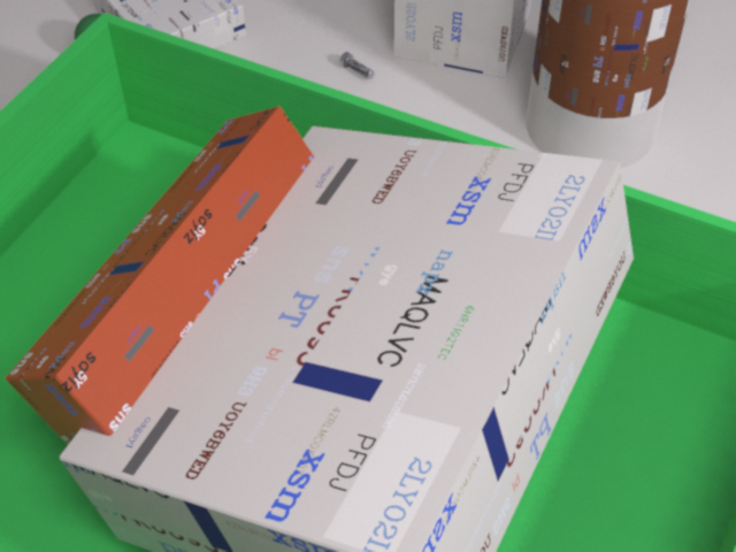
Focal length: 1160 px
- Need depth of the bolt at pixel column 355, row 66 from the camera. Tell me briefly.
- Around 708 millimeters.
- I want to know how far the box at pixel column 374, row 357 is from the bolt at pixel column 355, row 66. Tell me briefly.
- Estimated: 305 millimeters.
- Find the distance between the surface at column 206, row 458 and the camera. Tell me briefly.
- 434 millimeters, roughly.
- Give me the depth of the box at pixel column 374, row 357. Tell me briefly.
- It's roughly 449 millimeters from the lens.
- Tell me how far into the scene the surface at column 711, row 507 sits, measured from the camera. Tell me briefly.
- About 515 millimeters from the camera.
